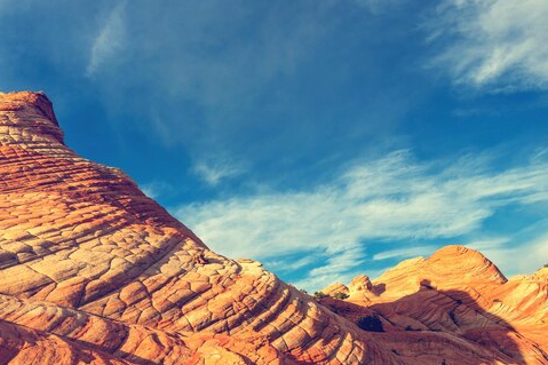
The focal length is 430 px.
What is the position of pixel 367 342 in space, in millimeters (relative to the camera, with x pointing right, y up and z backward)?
(7831, -13403, -35320)

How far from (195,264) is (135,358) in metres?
12.3

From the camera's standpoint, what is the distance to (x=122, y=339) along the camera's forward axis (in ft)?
77.9

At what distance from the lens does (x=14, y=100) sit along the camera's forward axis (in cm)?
5255

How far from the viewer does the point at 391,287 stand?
76169mm

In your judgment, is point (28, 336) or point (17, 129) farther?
point (17, 129)

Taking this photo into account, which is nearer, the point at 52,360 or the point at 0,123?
the point at 52,360

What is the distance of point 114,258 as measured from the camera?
30862 millimetres

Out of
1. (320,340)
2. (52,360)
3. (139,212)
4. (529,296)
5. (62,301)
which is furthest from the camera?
(529,296)

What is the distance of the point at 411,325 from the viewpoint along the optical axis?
5502 centimetres

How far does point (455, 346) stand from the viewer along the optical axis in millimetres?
45620

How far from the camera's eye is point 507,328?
53603 millimetres

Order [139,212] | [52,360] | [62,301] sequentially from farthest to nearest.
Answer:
[139,212]
[62,301]
[52,360]

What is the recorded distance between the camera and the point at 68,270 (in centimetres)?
2801

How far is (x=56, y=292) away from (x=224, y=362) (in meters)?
11.5

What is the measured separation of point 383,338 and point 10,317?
1479 inches

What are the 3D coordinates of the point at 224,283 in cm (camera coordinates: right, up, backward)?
(-382, -784, -3291)

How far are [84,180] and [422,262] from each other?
60.9m

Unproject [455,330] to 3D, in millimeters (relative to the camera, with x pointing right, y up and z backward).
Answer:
(24093, -19596, -56160)

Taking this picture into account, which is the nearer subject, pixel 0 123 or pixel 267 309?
pixel 267 309

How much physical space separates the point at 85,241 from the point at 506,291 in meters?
56.6

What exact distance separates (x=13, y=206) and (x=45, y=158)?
34.5 ft

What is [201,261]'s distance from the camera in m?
34.9
